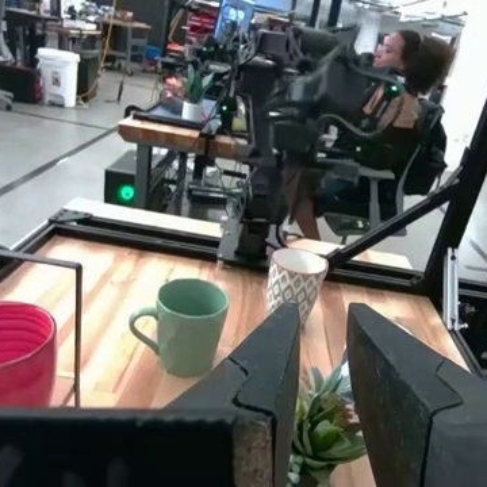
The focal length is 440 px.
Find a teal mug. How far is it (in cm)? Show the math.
Pixel: (187, 359)
Edges: (157, 354), (223, 293)
Size in the image = √((223 − 157)² + (354 − 293)²) = 90 px
Physical size ≈ 11.1 cm
Distance from the camera = focal length × physical size / size in the image = 440 × 11.1 / 90 = 54.3 cm
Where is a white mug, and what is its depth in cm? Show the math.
Pixel: (299, 268)
Edges: (267, 274), (318, 293)
Size in the image = √((318 − 267)² + (293 − 274)²) = 54 px
Physical size ≈ 8.2 cm
Distance from the camera = focal length × physical size / size in the image = 440 × 8.2 / 54 = 66.8 cm
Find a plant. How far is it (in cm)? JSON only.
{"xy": [329, 445], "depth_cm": 38.2}
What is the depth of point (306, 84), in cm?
58.7
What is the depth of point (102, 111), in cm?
541.1
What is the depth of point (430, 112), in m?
2.146
